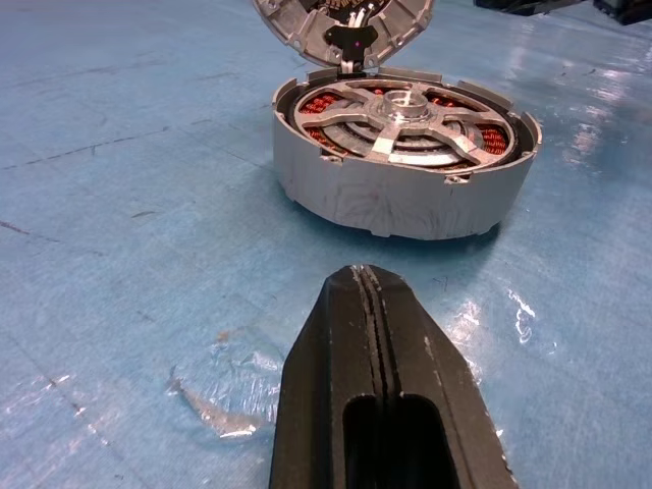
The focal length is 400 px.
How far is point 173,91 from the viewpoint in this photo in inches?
8.75

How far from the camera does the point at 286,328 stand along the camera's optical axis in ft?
0.35

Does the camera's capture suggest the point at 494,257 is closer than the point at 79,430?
No

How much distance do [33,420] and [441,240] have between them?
0.13 m

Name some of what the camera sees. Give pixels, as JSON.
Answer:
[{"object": "motor housing", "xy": [402, 163]}]

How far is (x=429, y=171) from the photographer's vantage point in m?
0.11

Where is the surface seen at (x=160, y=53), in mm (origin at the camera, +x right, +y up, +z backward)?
(-114, 134, -269)

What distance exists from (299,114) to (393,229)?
0.06 metres

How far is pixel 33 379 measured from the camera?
9.1 cm

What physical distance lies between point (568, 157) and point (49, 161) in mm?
240

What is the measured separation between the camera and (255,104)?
8.58 inches

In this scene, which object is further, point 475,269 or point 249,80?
point 249,80

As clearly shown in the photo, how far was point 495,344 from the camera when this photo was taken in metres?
0.11

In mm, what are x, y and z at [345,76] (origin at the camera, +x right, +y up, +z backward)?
(8, 74, -170)

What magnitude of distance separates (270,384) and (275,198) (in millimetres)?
79

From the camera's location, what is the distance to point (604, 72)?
336 mm

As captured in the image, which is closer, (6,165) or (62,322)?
(62,322)

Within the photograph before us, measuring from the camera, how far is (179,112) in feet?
0.66
